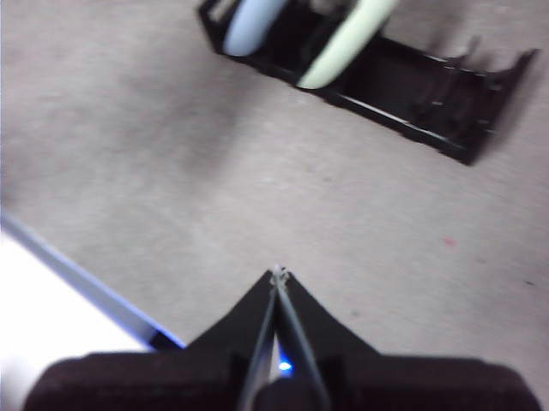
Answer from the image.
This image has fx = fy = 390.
How far into the scene is the spot at pixel [377, 142], counting from the camera?
Answer:
about 494 millimeters
distance from camera to the spot at pixel [354, 308]?
Answer:
about 429 millimeters
Camera-to-spot at pixel [411, 308] range?
Answer:
about 420 millimeters
Give me the range from the camera to the spot at pixel [319, 184].
Answer:
about 486 millimeters
Give me the direct distance from the spot at pixel [440, 166] to the spot at pixel [411, 308].
Answer:
about 175 millimeters
What distance is there between the spot at pixel [319, 184] and the spot at pixel [354, 308]?
Answer:
about 156 millimeters
camera to the spot at pixel [440, 166] distance pls
Answer:
about 470 millimeters
What distance separates the spot at pixel [352, 236] from the camera?
Answer:
about 457 millimeters
